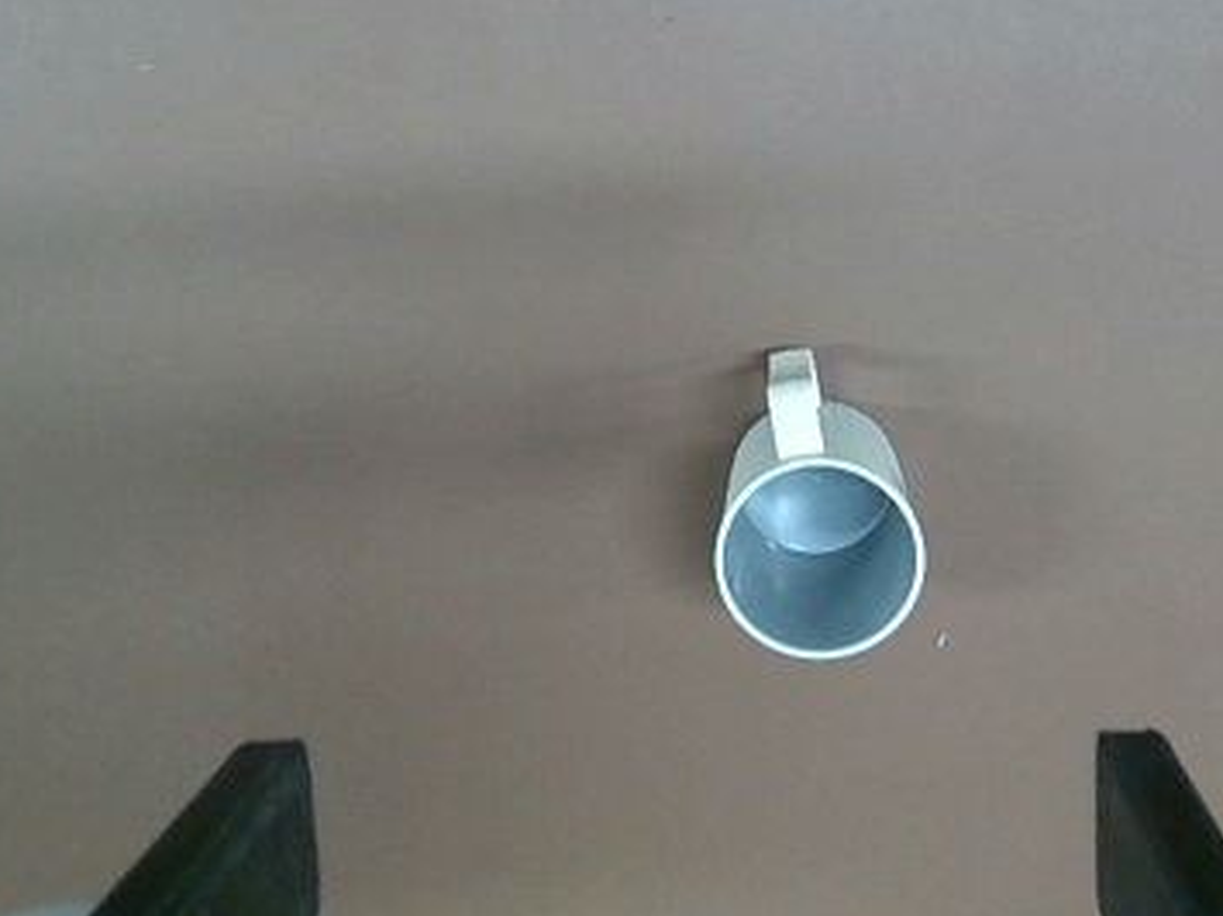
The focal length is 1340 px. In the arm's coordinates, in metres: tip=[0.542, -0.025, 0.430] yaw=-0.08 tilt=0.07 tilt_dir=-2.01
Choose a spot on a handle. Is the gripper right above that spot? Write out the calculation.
Handle: pixel (794, 370)
Going straight down, the gripper lands at: (785, 231)
Offset right in the image ~ 0.003 m
Offset up in the image ~ -0.061 m
Image right, in the arm's axes = (cos(yaw), sin(yaw)) = (cos(-0.08), sin(-0.08)) = (0.997, -0.080)
Image up, in the arm's axes = (-sin(yaw), cos(yaw)) = (0.080, 0.997)
Move = offset right * image right + offset up * image up = 0.003 * (0.997, -0.080) + (-0.061) * (0.080, 0.997) = (-0.002, -0.061) m
Goal = tip + move = (0.542, -0.025) + (-0.002, -0.061) = (0.540, -0.086) m
Length of the move = sqrt((-0.002)**2 + (-0.061)**2) = 0.061 m
Lined up (within 0.02 m)? 0.061 >= 0.02, so no
